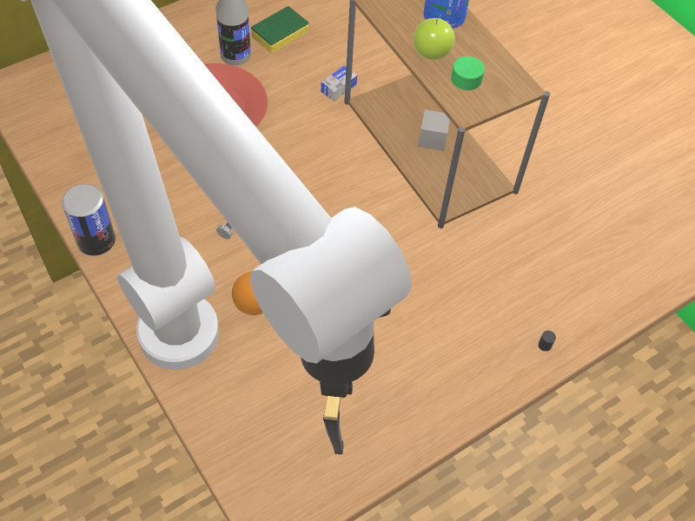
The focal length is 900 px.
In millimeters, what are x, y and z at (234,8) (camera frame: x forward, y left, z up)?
(1691, 212, 476)

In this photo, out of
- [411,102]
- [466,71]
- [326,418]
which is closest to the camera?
[326,418]

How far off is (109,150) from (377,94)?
0.792 meters

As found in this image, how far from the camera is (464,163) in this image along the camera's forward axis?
167.1cm

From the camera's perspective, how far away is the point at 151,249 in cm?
121.3

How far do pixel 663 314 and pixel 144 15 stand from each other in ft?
3.422

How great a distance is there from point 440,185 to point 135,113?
716mm

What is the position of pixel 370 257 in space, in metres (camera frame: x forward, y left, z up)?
(0.766, -0.020, 0.003)

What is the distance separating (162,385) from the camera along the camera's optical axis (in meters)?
1.408

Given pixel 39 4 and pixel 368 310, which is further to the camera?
pixel 39 4

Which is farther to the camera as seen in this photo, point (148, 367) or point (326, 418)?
point (148, 367)

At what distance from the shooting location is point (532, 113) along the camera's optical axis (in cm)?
176.0

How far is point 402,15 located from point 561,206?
0.449 m

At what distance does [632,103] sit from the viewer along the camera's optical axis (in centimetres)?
178.5

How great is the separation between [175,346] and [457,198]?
1.878 feet

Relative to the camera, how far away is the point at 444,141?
1665mm

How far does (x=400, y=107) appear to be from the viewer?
68.64 inches

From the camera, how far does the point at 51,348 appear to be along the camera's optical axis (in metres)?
2.250

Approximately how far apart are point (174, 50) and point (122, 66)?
50 millimetres

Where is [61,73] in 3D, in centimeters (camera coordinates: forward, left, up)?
(99.9, 31.9, 20.8)

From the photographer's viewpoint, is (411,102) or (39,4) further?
(411,102)

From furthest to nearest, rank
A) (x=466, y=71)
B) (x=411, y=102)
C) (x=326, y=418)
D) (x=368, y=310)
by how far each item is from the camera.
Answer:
(x=411, y=102) > (x=466, y=71) > (x=326, y=418) > (x=368, y=310)

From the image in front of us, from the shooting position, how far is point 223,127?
803 mm
